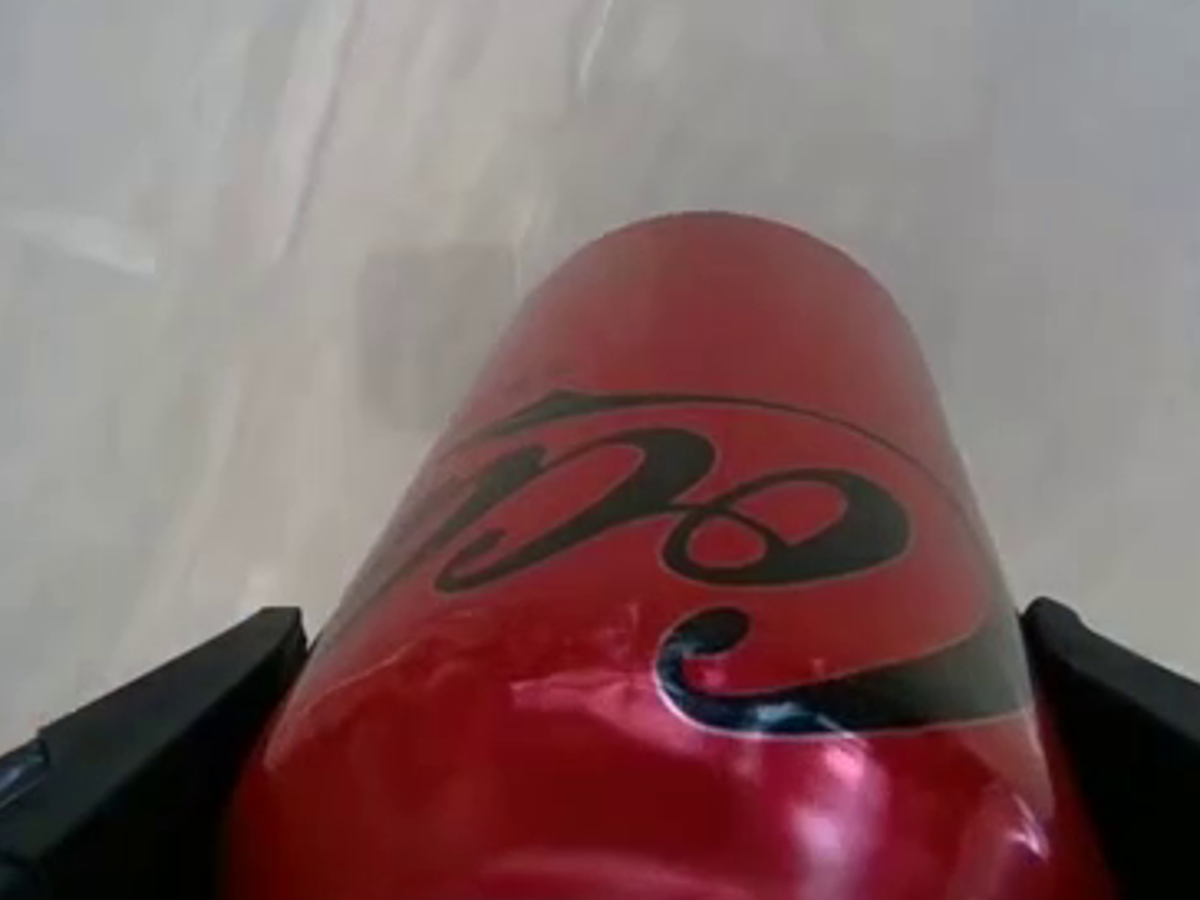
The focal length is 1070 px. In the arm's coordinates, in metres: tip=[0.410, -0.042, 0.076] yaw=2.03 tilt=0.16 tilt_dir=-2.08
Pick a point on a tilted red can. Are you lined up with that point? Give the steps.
Tilted red can: at (680, 660)
Spot straight below the gripper: (606, 658)
Gap right in the image ≈ 0.005 m
Gap up in the image ≈ 0.017 m
Image right, in the arm's axes = (cos(yaw), sin(yaw)) = (cos(2.03), sin(2.03)) = (-0.443, 0.896)
Image up, in the arm's axes = (-sin(yaw), cos(yaw)) = (-0.896, -0.443)
Move = gap right * image right + gap up * image up = 0.005 * (-0.443, 0.896) + 0.017 * (-0.896, -0.443) = (-0.017, -0.003) m
Target = tip + move = (0.410, -0.042) + (-0.017, -0.003) = (0.393, -0.045) m
Length of the move = sqrt((-0.017)^2 + (-0.003)^2) = 0.017 m
Lined up (within 0.02 m)? 0.017 < 0.02, so yes
